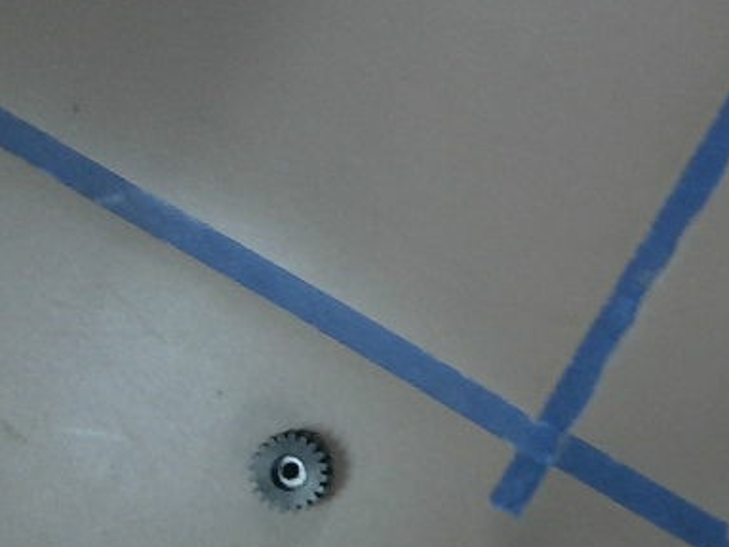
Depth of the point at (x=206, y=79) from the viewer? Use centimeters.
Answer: It's about 25.8 centimeters away.
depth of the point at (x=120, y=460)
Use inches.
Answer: It's about 9.9 inches away.
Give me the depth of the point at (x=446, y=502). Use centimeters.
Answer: Around 24.0 centimeters.
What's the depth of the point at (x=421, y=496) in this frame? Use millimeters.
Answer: 241 millimeters from the camera.
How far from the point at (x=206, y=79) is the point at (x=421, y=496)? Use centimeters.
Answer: They're about 13.2 centimeters apart.
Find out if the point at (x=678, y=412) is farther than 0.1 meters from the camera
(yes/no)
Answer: yes
